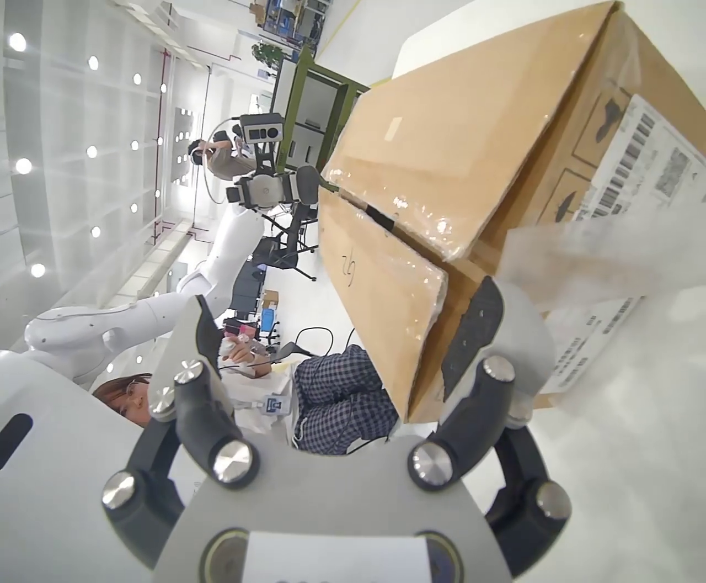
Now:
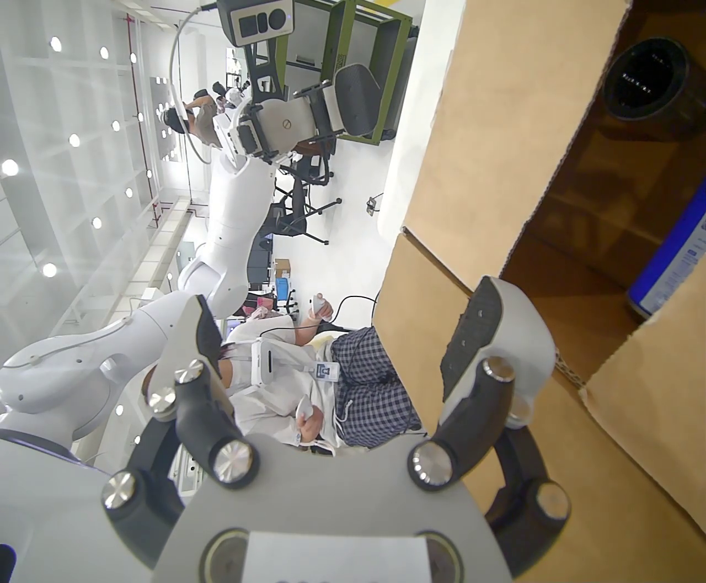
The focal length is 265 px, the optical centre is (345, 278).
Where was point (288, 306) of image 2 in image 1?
[270, 337]
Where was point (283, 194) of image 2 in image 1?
[280, 230]
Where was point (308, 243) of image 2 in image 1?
[297, 277]
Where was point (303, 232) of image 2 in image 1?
[294, 266]
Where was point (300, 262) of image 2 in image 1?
[287, 295]
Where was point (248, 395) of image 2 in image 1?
hidden
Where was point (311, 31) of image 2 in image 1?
[320, 102]
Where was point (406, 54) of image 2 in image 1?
hidden
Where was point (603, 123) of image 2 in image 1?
hidden
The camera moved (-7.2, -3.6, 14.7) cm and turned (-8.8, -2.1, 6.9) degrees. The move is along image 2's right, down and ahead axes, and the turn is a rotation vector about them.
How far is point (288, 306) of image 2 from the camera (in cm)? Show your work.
In image 1: (270, 337)
Lens distortion: small
Without the rotation = (270, 337) rotated by (8.8, 2.1, -6.9) degrees = (287, 303)
Parallax in y = 303 - 306 = -3 px, too small to triangulate
Estimated depth ~ 424.9 cm
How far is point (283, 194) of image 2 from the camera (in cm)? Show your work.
In image 1: (280, 230)
Lens distortion: small
Without the rotation = (280, 230) rotated by (8.8, 2.1, -6.9) degrees = (280, 195)
Parallax in x = 280 - 283 = -3 px, too small to triangulate
Estimated depth ~ 281.9 cm
